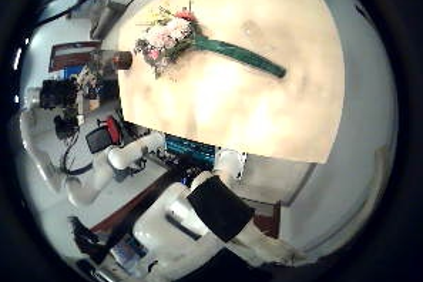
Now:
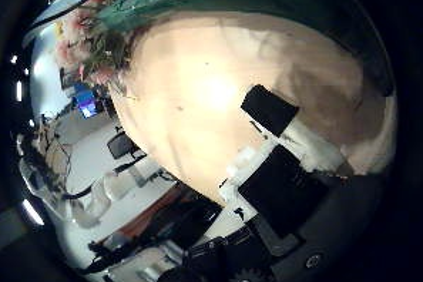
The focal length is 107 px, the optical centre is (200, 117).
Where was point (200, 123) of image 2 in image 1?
[218, 91]
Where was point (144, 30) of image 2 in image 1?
[197, 49]
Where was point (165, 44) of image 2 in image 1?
[210, 60]
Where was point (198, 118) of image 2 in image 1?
[218, 89]
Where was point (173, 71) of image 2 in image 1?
[211, 71]
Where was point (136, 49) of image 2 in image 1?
[186, 55]
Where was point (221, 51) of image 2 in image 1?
[231, 69]
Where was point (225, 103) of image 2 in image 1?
[230, 83]
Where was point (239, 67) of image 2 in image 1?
[235, 74]
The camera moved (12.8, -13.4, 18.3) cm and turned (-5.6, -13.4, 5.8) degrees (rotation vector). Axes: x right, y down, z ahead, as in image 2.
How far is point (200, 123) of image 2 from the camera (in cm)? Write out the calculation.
Same point in image 1: (218, 91)
Lens distortion: small
With the camera's turn undone = (218, 91) rotated by (5.6, 13.4, -5.8) degrees = (243, 74)
Parallax in y = 74 - 123 = -49 px
Pixels from centre = 74 - 117 = -43 px
Depth = (focal length * move down - pixels from centre * move ahead) / parallax = (107 * (-13.4) - (-43) * 18.3) / (-49) = (-1433.8 - (-786.9)) / (-49) = -646.9 / (-49) = 13.2 cm
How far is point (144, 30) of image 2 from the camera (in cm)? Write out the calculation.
Same point in image 1: (197, 49)
Lens distortion: too large to triangulate
Estimated depth: about 12.7 cm
